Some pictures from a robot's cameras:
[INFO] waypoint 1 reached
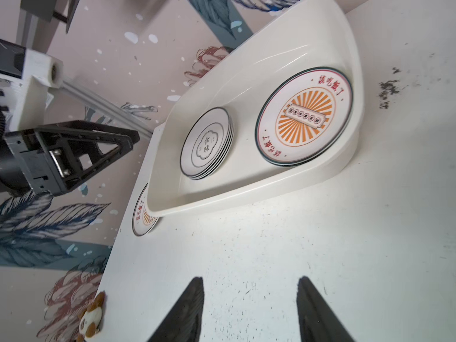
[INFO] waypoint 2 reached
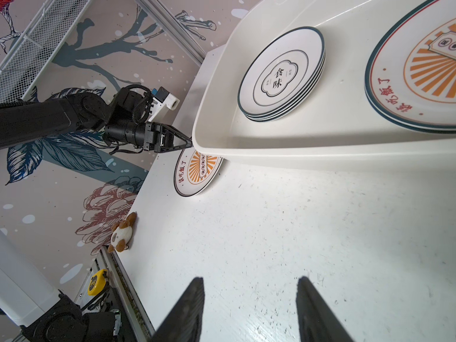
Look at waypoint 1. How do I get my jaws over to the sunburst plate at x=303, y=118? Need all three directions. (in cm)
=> right 10.0; up 1.2; forward 29.1
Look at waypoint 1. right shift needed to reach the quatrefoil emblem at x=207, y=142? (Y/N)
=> N.
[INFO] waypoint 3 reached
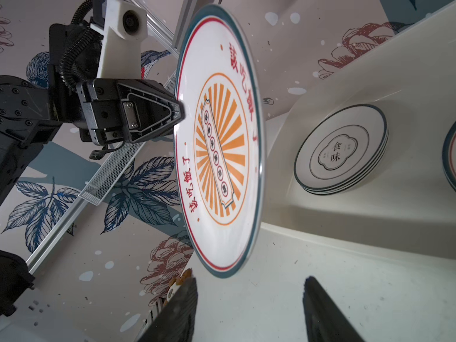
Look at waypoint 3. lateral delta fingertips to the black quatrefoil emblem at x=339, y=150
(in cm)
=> right 17.1
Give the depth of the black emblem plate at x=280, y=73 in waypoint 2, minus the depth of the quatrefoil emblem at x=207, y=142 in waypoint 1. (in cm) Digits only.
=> -12.0
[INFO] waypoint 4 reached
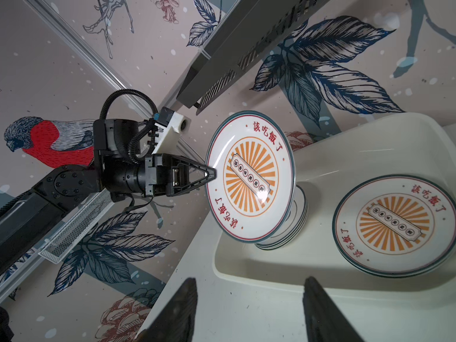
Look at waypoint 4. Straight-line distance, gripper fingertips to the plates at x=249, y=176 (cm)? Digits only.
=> 20.5
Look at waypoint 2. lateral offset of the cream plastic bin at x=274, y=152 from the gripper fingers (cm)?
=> right 3.0
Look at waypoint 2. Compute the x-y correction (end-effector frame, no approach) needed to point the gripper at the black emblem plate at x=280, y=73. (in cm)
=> right 6.3; up 7.7
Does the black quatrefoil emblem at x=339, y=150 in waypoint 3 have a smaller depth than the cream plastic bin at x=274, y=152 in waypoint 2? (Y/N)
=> N.
